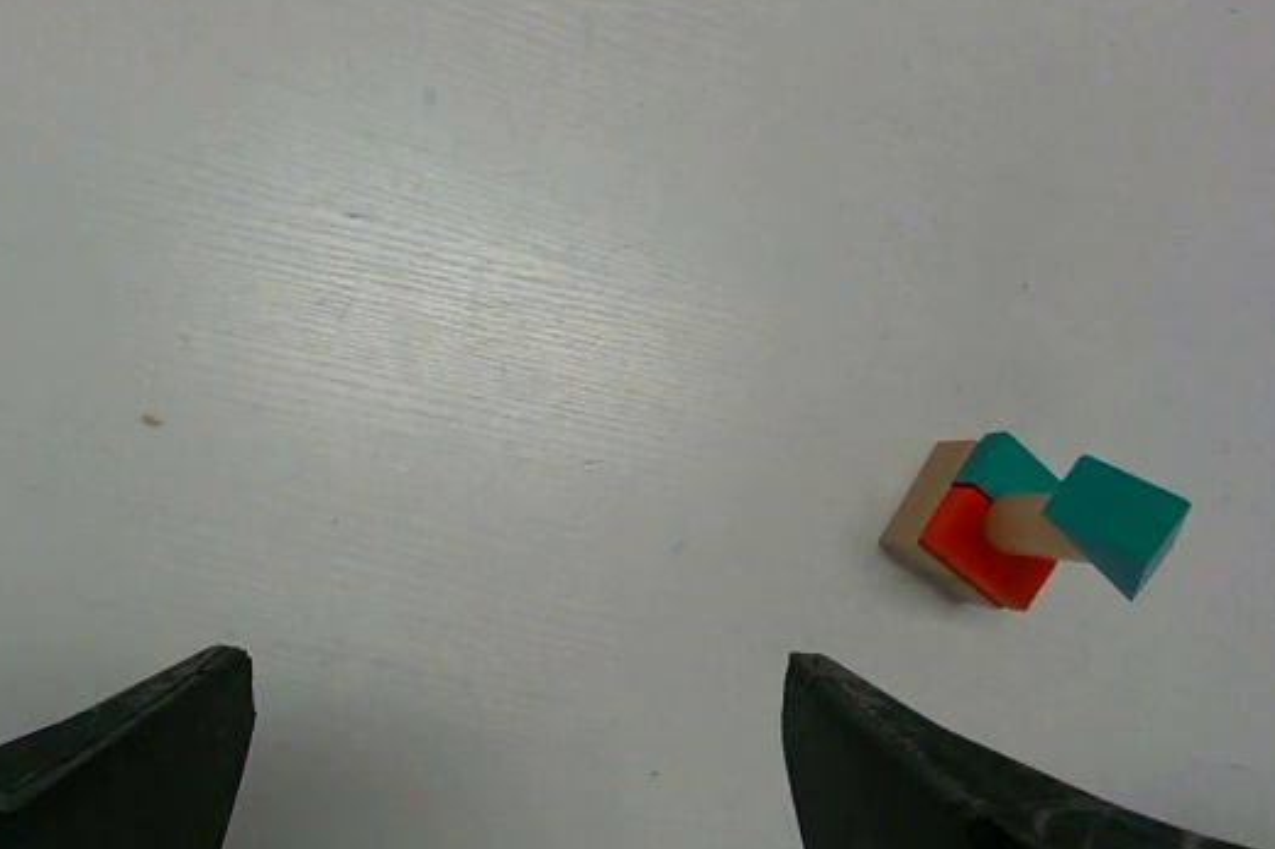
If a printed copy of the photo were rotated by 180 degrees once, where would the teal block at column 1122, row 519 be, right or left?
left

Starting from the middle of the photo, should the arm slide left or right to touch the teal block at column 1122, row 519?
right

